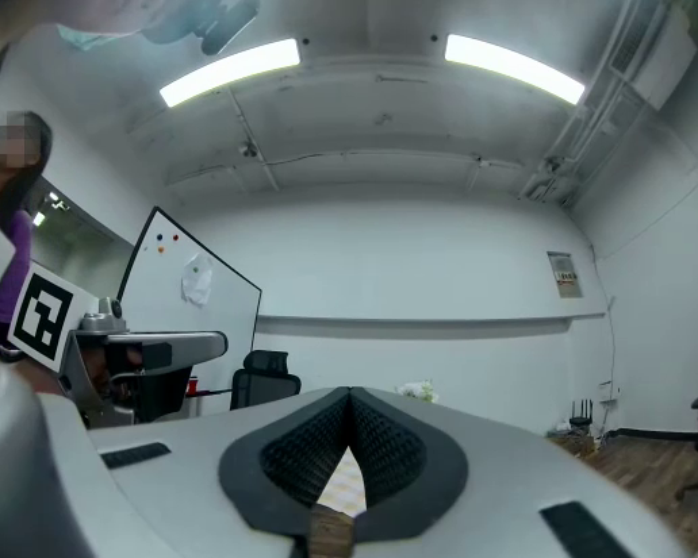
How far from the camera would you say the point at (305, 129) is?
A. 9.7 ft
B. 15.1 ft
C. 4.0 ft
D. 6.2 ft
D. 6.2 ft

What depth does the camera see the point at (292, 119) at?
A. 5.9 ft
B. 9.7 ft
A. 5.9 ft

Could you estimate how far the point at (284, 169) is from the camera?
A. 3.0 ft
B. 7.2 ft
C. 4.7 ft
B. 7.2 ft

